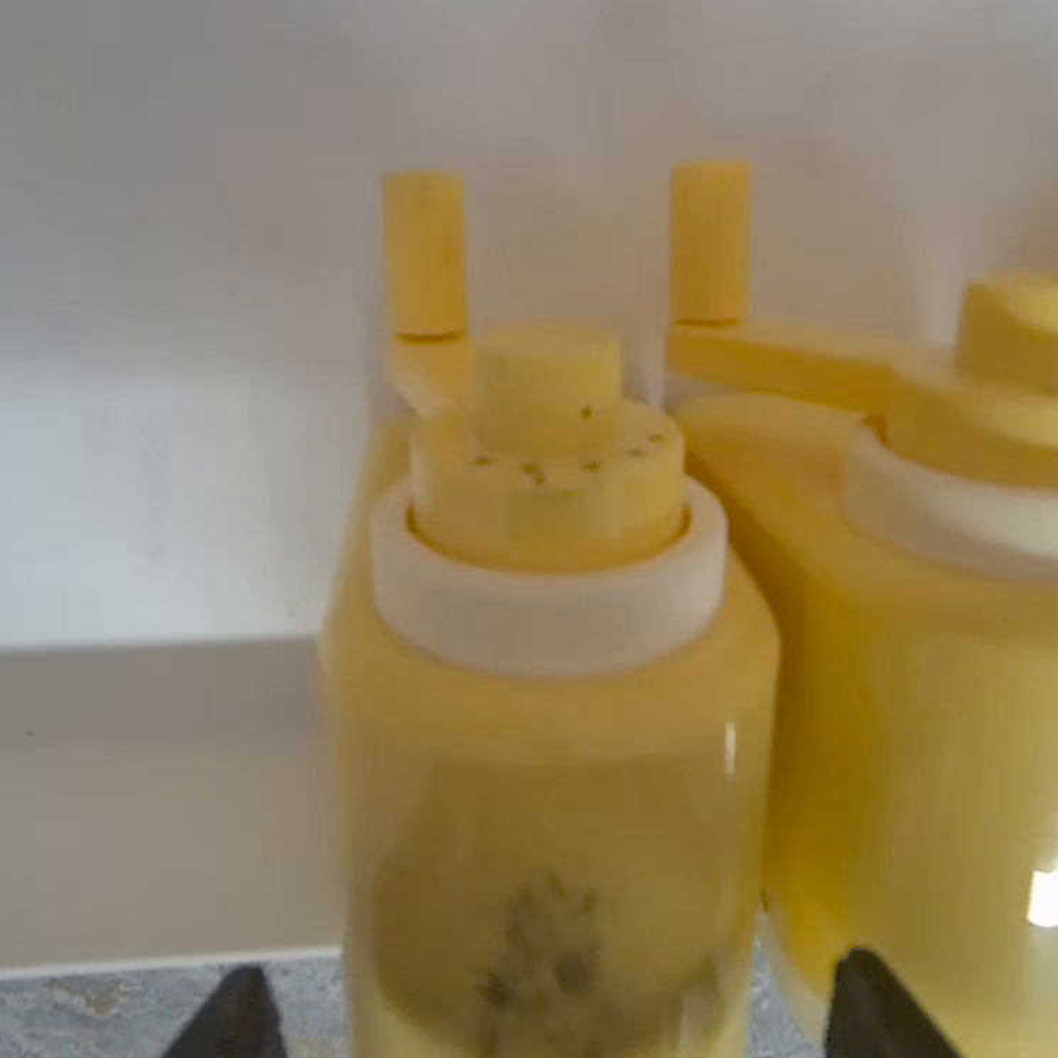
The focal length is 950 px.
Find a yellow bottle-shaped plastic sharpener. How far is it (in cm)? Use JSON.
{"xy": [544, 630], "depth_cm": 8.0}
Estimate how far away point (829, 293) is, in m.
0.157
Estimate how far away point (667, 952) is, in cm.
8.7
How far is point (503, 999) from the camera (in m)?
0.085
